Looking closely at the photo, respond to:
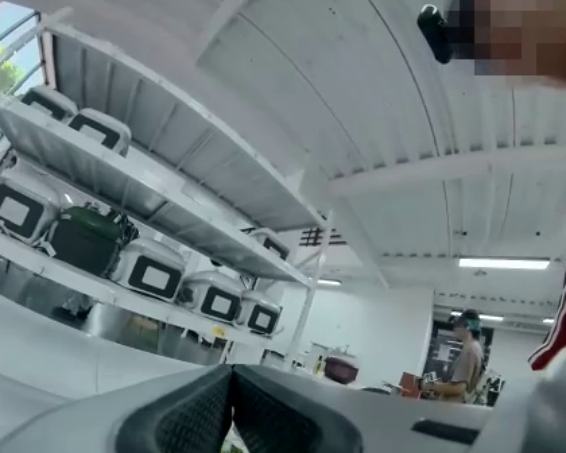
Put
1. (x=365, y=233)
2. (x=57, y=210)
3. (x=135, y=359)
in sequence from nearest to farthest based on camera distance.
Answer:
(x=57, y=210)
(x=135, y=359)
(x=365, y=233)

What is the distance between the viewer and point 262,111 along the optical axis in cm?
193.1

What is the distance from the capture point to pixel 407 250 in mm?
3316

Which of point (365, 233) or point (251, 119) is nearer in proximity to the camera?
point (251, 119)

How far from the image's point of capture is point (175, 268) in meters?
0.848

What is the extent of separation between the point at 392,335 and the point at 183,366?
4.210m

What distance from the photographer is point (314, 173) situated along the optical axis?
240.1cm

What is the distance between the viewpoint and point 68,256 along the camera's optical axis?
1.645 ft

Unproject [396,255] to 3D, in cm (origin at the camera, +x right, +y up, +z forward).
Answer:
(205.9, -45.4, 357.7)

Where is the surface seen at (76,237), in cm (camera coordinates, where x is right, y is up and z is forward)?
(-79.6, -0.8, 53.8)

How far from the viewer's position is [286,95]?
177.6 cm

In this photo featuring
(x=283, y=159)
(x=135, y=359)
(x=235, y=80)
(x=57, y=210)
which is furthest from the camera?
(x=283, y=159)

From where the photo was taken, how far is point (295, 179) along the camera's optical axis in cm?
217.1

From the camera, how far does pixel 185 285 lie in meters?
0.943

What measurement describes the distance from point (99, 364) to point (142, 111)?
4.294ft

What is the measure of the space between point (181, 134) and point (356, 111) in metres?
1.494

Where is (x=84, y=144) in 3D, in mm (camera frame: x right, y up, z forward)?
(-628, 314, 465)

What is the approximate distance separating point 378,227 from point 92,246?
3.312 meters

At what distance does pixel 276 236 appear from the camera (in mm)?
1393

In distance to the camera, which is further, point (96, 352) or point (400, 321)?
point (400, 321)

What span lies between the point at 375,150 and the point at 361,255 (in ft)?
6.232

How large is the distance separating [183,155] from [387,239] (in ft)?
10.353
